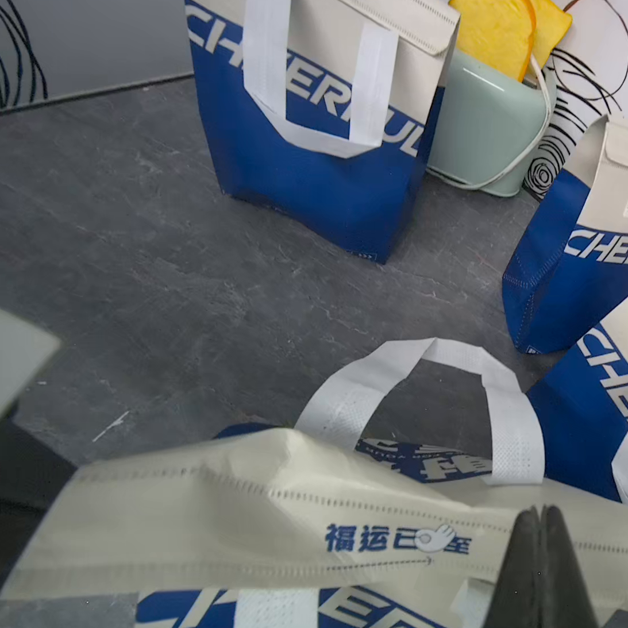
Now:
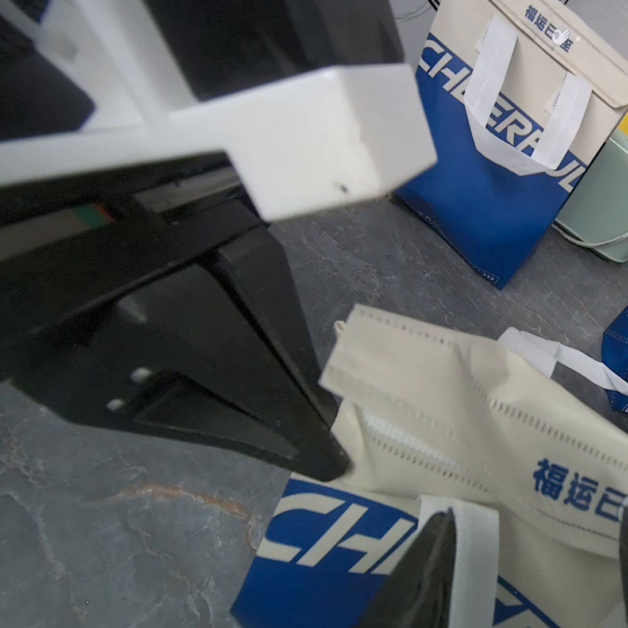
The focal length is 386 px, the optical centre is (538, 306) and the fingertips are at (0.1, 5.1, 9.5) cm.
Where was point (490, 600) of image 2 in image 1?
out of view
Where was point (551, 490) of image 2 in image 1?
[345, 545]
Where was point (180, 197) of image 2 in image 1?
out of view
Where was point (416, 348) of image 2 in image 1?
[147, 493]
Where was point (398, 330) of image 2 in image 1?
[124, 481]
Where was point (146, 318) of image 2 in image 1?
out of view
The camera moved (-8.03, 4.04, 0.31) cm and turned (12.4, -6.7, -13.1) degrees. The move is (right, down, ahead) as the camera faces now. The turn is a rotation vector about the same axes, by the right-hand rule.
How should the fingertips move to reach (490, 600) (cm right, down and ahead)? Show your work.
Same point in image 1: out of view, so can't triangulate
Depth ≈ 11.7 cm
Right of the camera ≈ -1.4 cm
Down from the camera ≈ 8.3 cm
From the fingertips = (right, down, depth) − fingertips = (-1.4, 8.3, 11.7) − (0.1, 5.1, 9.5) = (-1.5, 3.2, 2.2) cm
If I closed now, would that point be between the fingertips? no
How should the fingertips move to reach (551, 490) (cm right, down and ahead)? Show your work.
Same point in image 1: (345, 545)
Lens distortion: small
Corrected for the turn = (345, 545) rotated by (-12.4, 6.7, 13.1) degrees = (310, 604)
Disparity in x = 310 − 551 = -241 px
Pixels from centre = 310 − 538 = -228 px
Depth = (focal length × move right − pixels from centre × move ahead) ÷ disparity = (386 × (-8.03) − (-228) × 0.31) ÷ (-241) = (-3099.58 − (-70.68)) ÷ (-241) = -3028.9 ÷ (-241) = 12.6 cm
Right of the camera ≈ 0.4 cm
Down from the camera ≈ 5.6 cm
From the fingertips = (right, down, depth) − fingertips = (0.4, 5.6, 12.6) − (0.1, 5.1, 9.5) = (0.3, 0.5, 3.1) cm
If I closed now, would that point be between the fingertips? no
